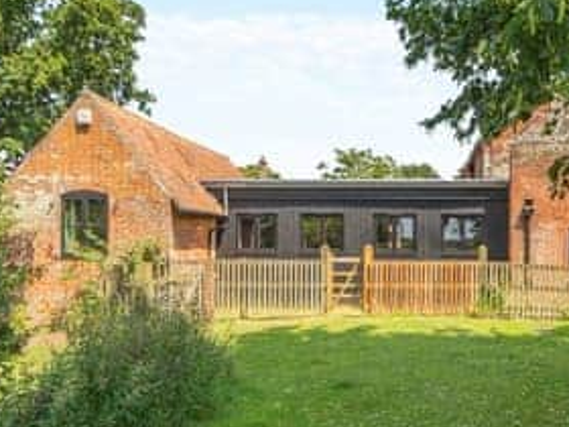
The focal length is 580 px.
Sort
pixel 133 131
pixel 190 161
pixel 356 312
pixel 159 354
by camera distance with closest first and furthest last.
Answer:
pixel 159 354, pixel 356 312, pixel 133 131, pixel 190 161

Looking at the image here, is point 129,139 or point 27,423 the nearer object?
point 27,423

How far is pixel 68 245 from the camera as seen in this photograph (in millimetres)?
16203

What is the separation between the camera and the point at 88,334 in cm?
556

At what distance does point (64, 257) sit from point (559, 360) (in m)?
12.6

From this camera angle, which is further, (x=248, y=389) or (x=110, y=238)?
(x=110, y=238)

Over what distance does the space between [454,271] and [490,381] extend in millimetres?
6835

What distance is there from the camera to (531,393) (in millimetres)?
6353

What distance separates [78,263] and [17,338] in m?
10.9

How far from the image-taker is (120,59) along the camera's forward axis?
31.9m

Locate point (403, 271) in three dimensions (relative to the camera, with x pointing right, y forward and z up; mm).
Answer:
(3008, 14060, -1455)

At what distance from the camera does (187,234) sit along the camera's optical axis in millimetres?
16602

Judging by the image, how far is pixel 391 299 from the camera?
14.1 metres

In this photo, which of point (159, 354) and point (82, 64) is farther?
point (82, 64)

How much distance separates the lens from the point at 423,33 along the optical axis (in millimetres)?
5286

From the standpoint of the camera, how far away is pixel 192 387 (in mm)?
6063

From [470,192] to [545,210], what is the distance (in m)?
2.35

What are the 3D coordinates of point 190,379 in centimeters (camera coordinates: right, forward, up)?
(-90, 611, -170)

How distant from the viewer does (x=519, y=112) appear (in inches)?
148

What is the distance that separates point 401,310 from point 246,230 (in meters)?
6.67

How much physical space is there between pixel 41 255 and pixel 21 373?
38.8 ft

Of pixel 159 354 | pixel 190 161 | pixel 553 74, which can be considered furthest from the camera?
pixel 190 161

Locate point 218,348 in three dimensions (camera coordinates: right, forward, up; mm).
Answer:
(-712, 7010, -1605)
